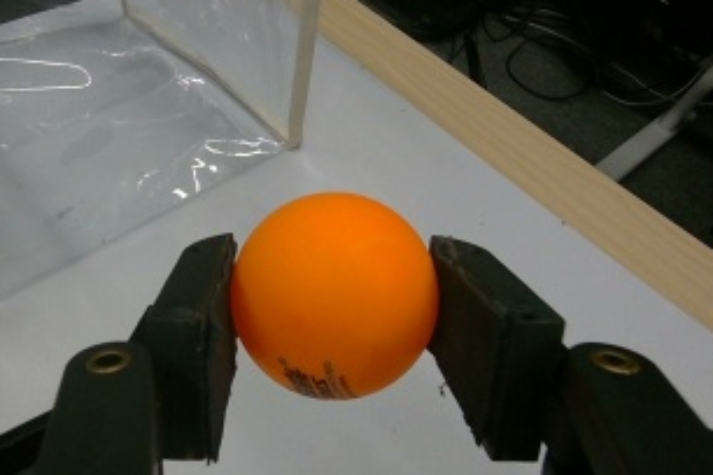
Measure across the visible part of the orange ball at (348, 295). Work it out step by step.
Physical size ≈ 3.3 cm
Edge pixels: (231, 295), (436, 295)
Size in pixels = 436 - 231 = 205 px
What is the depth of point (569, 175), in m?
0.405
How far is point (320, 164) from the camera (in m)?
0.357
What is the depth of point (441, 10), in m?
1.500
